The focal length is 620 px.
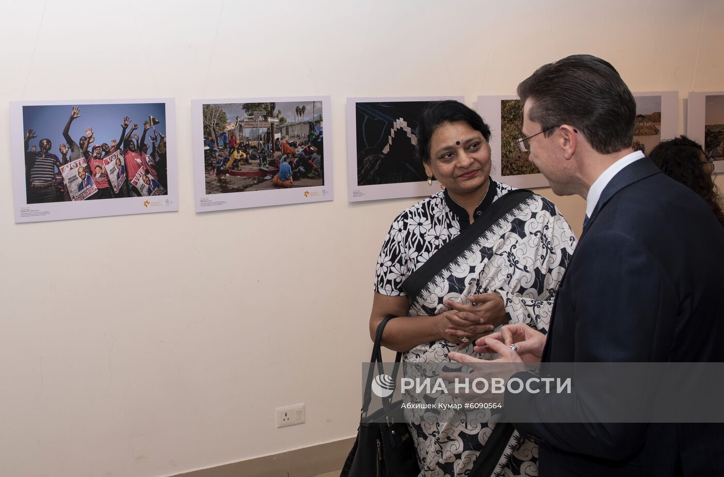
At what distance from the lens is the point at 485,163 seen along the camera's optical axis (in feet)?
7.65

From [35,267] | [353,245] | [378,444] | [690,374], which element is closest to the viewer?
[690,374]

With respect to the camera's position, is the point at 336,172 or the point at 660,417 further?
the point at 336,172

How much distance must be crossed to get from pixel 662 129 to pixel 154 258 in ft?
11.5

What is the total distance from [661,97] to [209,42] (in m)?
3.11

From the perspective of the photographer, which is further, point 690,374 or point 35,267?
point 35,267

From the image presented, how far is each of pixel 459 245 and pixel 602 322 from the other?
1.02 meters

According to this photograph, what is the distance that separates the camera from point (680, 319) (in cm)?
123

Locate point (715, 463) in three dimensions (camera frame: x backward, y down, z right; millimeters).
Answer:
(-1304, 474, 744)

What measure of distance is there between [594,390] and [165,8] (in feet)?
9.43

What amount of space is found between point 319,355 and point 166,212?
1.23m

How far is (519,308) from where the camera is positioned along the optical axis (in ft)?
6.93

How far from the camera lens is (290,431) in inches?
146

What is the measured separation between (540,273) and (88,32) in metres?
2.46

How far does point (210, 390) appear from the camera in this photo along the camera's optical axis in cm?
351

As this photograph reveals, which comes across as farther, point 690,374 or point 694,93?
point 694,93

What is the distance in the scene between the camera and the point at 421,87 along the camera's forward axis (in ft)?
12.4

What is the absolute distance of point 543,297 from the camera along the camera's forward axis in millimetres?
2191

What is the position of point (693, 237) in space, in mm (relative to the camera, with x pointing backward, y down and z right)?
(-1267, -2, 678)

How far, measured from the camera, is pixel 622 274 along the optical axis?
120cm

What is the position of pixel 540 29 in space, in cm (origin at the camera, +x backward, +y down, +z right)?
(-406, -137, 117)

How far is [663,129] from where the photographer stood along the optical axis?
4.39m

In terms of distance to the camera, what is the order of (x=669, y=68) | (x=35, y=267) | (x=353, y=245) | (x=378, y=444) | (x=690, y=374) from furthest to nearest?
(x=669, y=68) → (x=353, y=245) → (x=35, y=267) → (x=378, y=444) → (x=690, y=374)
